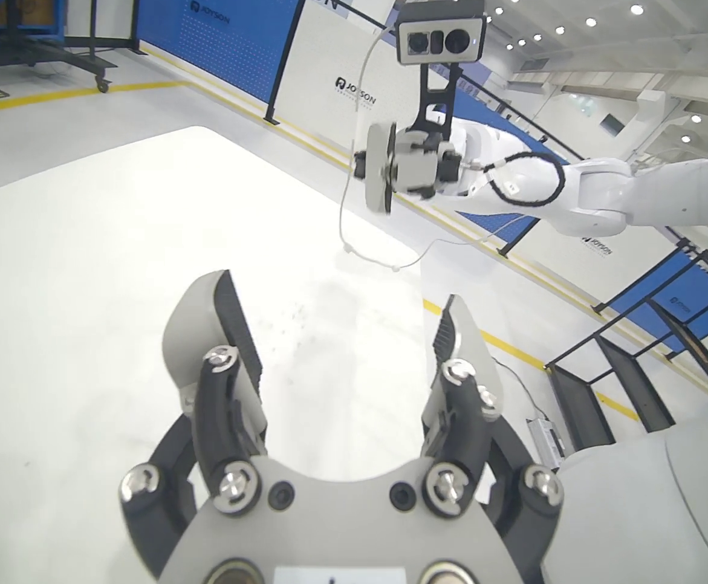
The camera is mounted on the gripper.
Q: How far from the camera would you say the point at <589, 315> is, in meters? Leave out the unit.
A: 3.360
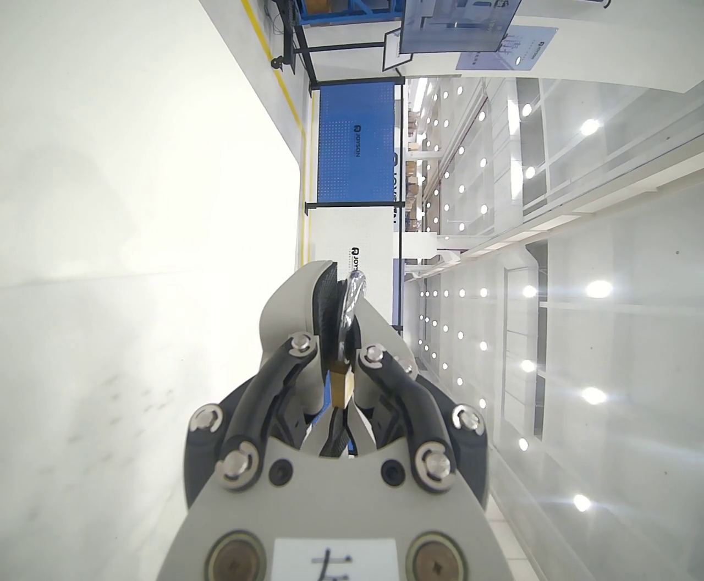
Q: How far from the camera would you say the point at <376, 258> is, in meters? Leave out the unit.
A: 3.074
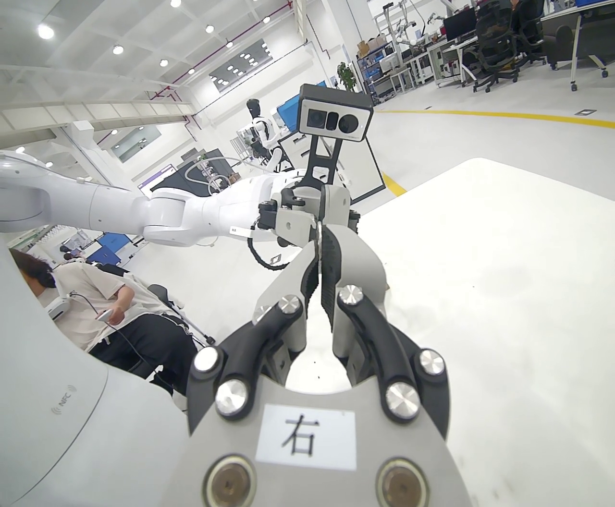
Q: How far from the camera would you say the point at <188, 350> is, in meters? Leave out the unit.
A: 1.189
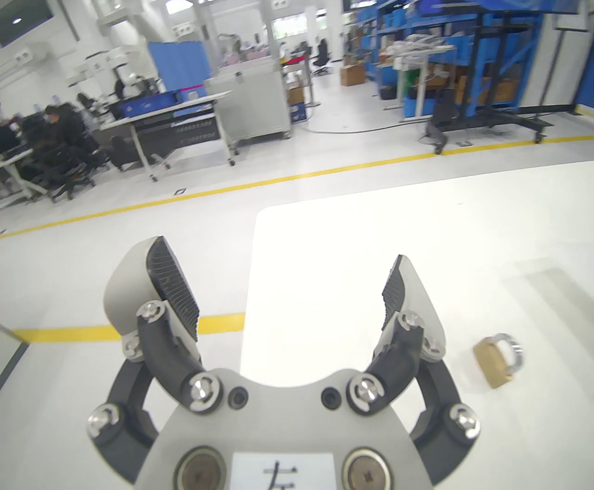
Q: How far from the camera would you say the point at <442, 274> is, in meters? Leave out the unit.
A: 0.324
